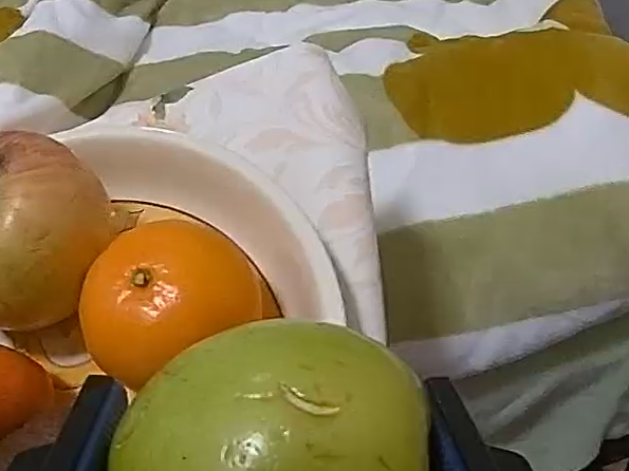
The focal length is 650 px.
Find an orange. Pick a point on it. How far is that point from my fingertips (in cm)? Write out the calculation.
Where the fingertips would meet: at (269, 410), depth ≈ 12.9 cm
Orange: at (171, 283), depth ≈ 18.8 cm
Ahead = object depth - fingertip depth = 18.8 - 12.9 = 5.9 cm
Right of the fingertips ≈ -2.8 cm
Down from the fingertips ≈ -2.1 cm
Straight-line distance = sqrt(ahead^2 + right^2 + down^2) = sqrt(5.9^2 + (-2.8)^2 + (-2.1)^2) = 6.9 cm
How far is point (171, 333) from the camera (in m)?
0.186
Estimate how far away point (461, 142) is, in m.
0.411
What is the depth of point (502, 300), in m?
0.385
